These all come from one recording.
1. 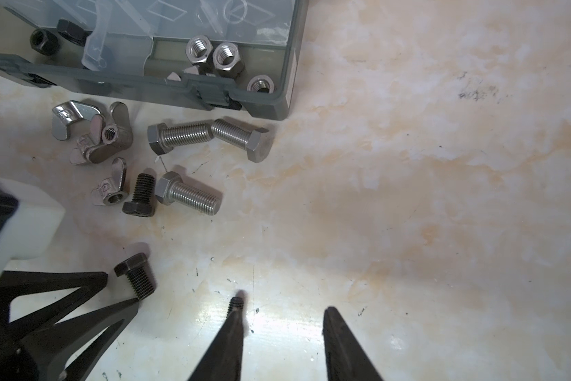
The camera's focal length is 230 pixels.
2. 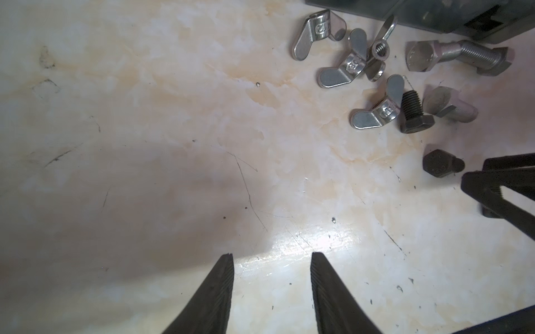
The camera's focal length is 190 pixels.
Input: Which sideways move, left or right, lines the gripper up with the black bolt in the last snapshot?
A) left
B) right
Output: B
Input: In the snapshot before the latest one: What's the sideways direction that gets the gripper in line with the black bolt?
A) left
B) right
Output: A
